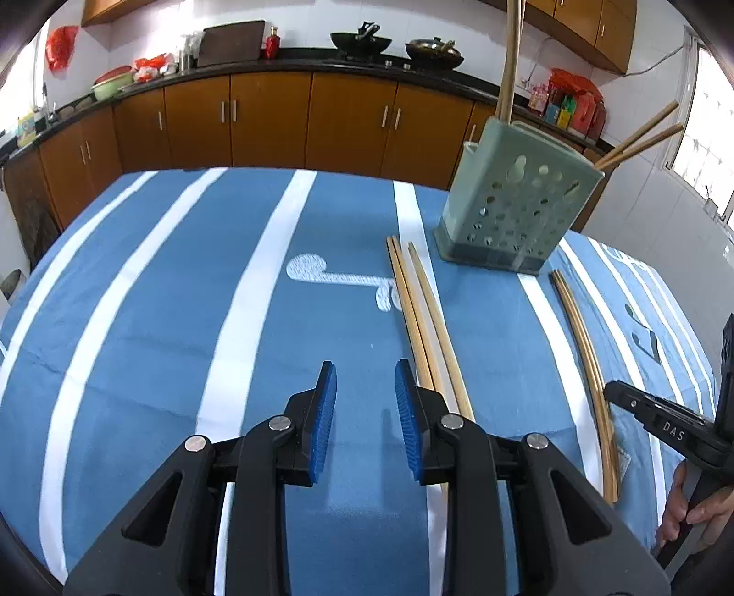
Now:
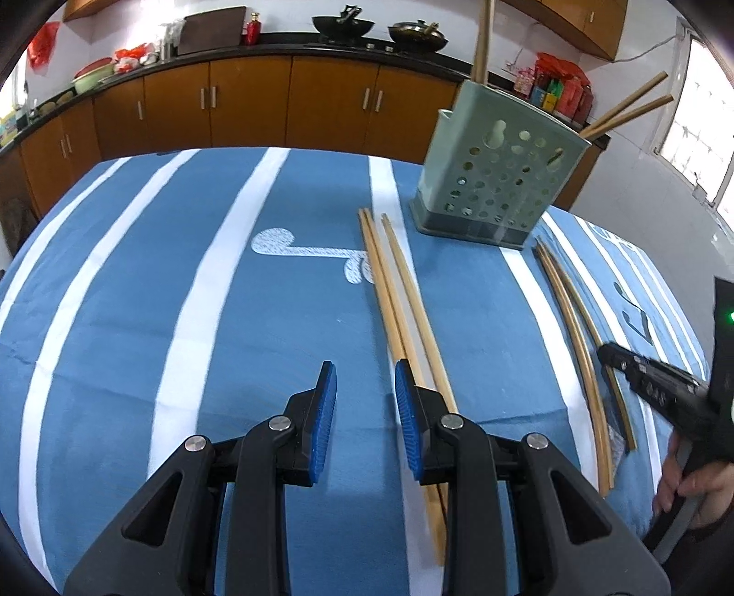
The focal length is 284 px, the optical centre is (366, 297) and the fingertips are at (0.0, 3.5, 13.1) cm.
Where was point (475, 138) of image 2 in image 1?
[498, 173]
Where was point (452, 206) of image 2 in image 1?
[474, 236]
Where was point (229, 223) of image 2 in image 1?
[263, 247]
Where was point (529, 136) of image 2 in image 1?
[547, 171]
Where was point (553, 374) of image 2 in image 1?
[563, 394]
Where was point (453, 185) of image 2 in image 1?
[476, 217]
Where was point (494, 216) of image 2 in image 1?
[513, 245]
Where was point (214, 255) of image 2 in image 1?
[250, 279]
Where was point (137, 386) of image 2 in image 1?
[174, 402]
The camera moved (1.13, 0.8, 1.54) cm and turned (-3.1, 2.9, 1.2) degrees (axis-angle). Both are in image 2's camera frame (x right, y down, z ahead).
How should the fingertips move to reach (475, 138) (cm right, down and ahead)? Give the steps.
Same point in image 1: (498, 173)
Lens distortion: too large to triangulate
Estimated depth ≈ 17.7 cm
Right of the camera ≈ 8.2 cm
Down from the camera ≈ -11.9 cm
Offset = (right, down, depth) - fingertips = (8.2, -11.9, 17.7) - (0.0, 3.5, 13.1) = (8.2, -15.4, 4.6) cm
Between the fingers? no
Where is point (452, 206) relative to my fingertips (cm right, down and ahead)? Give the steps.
Same point in image 1: (474, 236)
Lens distortion: too large to triangulate
Estimated depth ≈ 23.3 cm
Right of the camera ≈ 7.6 cm
Down from the camera ≈ -8.0 cm
Offset = (right, down, depth) - fingertips = (7.6, -8.0, 23.3) - (0.0, 3.5, 13.1) = (7.6, -11.5, 10.2) cm
Between the fingers? no
